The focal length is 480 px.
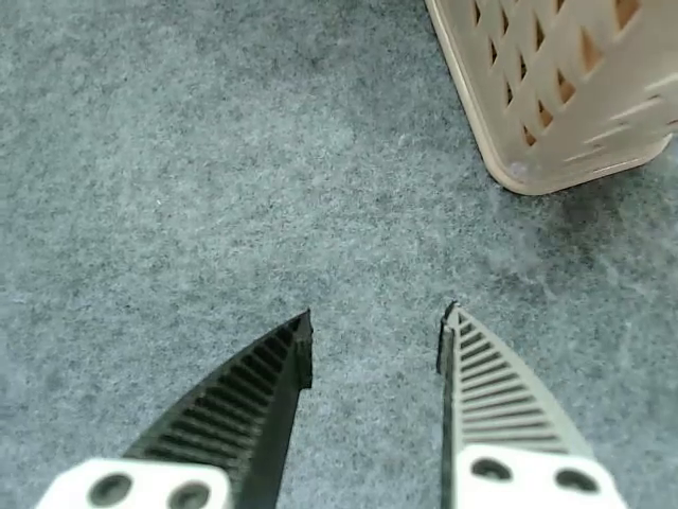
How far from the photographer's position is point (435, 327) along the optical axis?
0.570 ft

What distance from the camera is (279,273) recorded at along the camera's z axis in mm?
182

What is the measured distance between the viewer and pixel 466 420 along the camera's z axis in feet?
0.275

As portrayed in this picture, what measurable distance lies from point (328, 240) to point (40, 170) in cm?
12.4

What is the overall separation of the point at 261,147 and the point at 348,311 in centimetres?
7.4

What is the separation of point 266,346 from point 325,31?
142 mm

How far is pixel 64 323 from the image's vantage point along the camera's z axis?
18.6 centimetres

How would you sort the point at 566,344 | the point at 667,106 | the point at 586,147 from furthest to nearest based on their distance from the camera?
the point at 566,344
the point at 586,147
the point at 667,106

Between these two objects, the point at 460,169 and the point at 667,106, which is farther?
the point at 460,169

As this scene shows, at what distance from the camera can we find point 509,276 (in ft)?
0.574

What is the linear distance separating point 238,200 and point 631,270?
0.147m

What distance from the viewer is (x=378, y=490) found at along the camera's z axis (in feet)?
0.543

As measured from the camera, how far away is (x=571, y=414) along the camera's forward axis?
165mm

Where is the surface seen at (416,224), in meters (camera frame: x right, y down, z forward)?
(0.030, -0.011, 0.181)

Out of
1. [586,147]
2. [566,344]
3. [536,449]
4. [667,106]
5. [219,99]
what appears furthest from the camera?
[219,99]

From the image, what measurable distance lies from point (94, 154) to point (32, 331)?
74 mm

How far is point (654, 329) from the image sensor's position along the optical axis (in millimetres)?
167

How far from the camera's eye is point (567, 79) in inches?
4.61

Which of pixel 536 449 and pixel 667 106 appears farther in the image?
pixel 667 106

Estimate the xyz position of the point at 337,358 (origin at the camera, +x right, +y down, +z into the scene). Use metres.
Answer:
(0.000, 0.038, 0.175)

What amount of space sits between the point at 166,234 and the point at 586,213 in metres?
0.159

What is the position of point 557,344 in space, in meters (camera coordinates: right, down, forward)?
(0.077, 0.032, 0.169)

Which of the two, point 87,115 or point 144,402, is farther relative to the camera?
point 87,115
